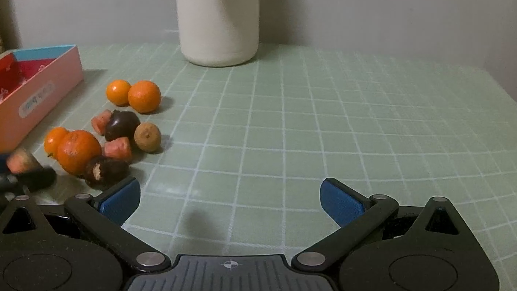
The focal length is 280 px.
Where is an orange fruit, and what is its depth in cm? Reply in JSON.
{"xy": [144, 97], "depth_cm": 29.7}
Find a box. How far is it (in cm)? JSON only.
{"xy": [26, 87], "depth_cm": 26.3}
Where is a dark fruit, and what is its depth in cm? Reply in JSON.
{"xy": [122, 124], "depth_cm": 24.2}
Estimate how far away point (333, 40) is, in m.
0.510
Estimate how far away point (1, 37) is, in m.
0.644
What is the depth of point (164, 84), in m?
0.375
